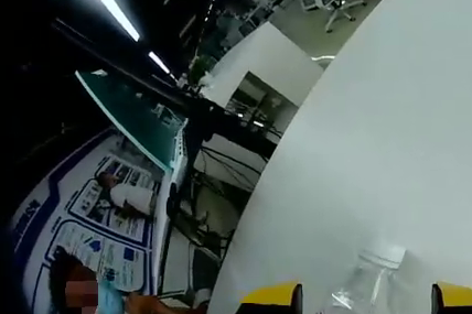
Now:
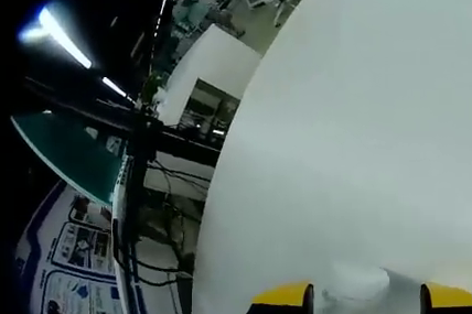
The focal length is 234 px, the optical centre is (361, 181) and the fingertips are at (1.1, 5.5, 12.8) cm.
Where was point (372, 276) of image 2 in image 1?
[394, 247]
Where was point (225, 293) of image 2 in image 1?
[256, 265]
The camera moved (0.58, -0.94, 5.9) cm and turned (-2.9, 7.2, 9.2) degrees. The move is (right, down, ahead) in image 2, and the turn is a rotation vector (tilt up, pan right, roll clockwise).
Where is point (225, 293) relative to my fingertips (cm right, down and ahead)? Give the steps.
In image 1: (256, 265)
Lens distortion: too large to triangulate
Depth: about 22.9 cm
Right of the camera: about -17.0 cm
Down from the camera: about 14.1 cm
From the fingertips = (right, down, depth) - fingertips = (-17.0, 14.1, 22.9) - (1.1, 5.5, 12.8) = (-18.1, 8.6, 10.1) cm
Would closing now pinch that exact spot? no
